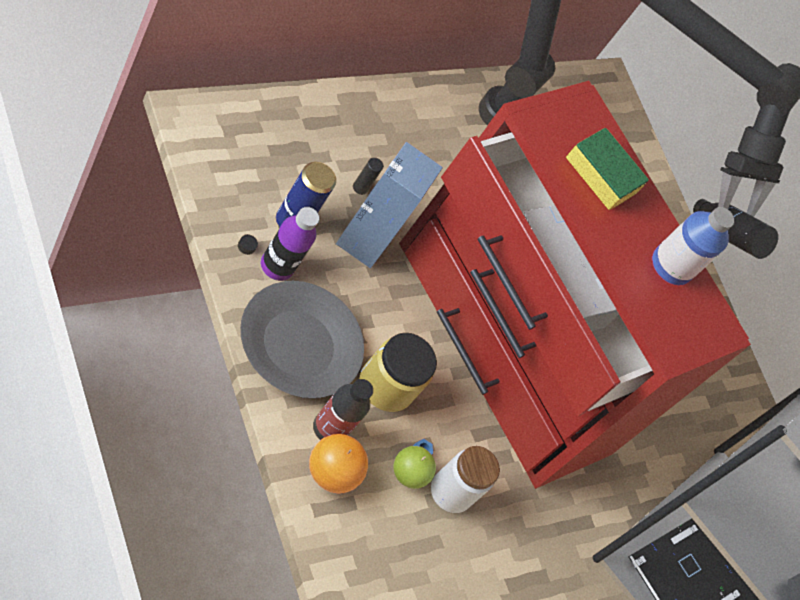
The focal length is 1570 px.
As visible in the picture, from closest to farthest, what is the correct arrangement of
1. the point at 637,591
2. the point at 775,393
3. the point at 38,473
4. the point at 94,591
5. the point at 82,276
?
the point at 94,591 < the point at 38,473 < the point at 637,591 < the point at 82,276 < the point at 775,393

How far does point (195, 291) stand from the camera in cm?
324.7

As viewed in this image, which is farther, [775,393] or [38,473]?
[775,393]

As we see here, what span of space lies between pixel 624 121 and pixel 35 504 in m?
1.216

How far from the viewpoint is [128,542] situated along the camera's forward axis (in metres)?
2.942

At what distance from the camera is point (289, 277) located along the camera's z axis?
2332 millimetres

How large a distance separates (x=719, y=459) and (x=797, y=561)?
0.351m

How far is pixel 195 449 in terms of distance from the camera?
308.1 centimetres

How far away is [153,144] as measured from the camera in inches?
104.44

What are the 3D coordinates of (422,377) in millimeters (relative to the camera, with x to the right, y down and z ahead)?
(32, 110, 2221)

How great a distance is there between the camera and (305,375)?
226.4 cm

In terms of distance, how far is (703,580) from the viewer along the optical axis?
2335mm

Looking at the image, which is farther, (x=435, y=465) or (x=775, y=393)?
(x=775, y=393)

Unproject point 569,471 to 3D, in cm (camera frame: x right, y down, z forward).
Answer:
(25.2, 25.5, 233.7)

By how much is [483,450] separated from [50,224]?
1345 millimetres

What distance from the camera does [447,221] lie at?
2294mm

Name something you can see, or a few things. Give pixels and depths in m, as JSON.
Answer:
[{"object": "bottle", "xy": [290, 245], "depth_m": 2.244}]

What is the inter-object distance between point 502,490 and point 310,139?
62.9 centimetres
